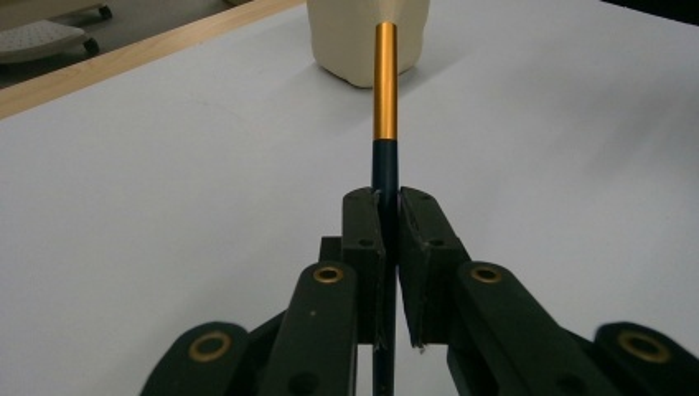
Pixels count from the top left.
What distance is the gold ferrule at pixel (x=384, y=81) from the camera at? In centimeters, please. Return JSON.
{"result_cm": 9.9}
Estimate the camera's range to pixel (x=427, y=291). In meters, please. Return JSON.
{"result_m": 0.067}
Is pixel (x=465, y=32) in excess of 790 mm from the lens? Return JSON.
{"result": false}
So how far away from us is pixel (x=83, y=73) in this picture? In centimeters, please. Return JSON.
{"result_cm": 36.7}
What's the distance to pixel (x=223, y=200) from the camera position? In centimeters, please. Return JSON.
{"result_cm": 23.5}
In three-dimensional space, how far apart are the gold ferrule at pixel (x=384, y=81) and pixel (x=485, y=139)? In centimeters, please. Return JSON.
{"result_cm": 19.7}
